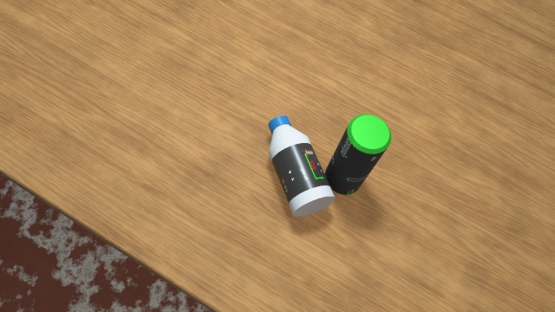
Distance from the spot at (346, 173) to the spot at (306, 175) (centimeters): 5
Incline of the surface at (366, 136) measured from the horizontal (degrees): 0
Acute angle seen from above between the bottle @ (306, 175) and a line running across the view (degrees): 69
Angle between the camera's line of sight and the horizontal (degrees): 63
